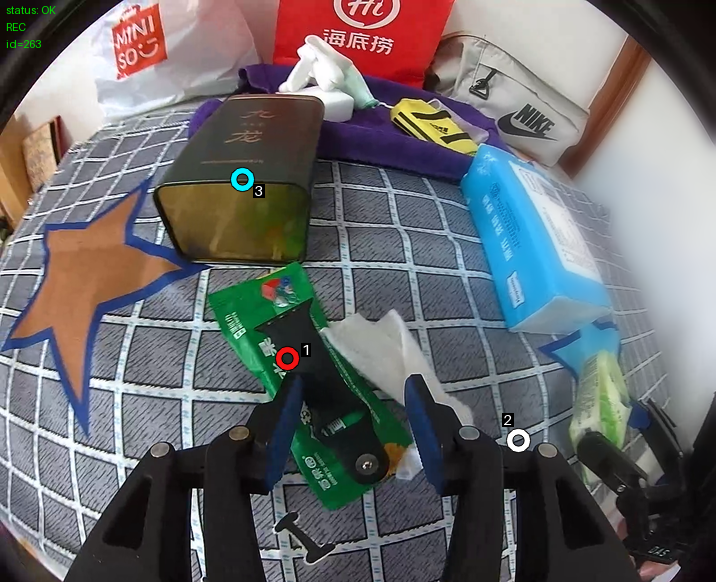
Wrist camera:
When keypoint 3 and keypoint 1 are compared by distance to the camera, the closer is keypoint 3.
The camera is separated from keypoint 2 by 137 millimetres.
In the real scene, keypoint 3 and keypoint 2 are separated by 207 millimetres, point to point.
